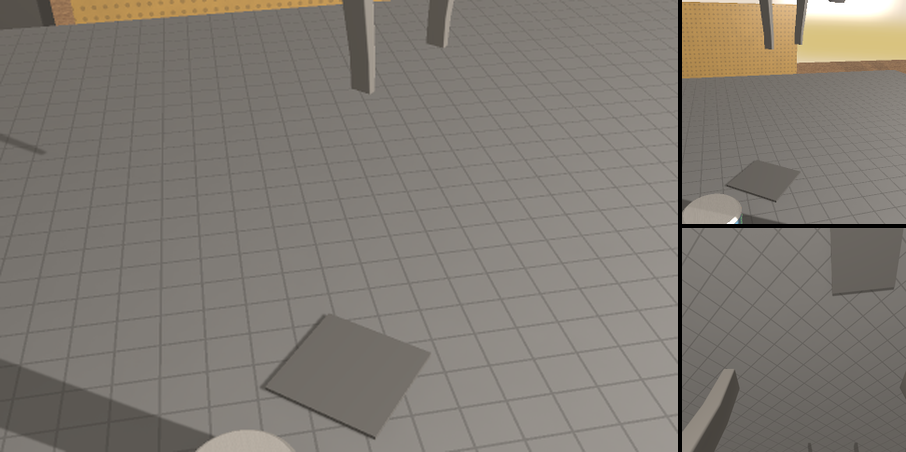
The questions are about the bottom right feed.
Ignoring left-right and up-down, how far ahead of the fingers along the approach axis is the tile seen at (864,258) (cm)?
23.9 cm in the pointing direction.
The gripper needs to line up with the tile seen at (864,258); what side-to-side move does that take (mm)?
84 mm to the right, roughly.
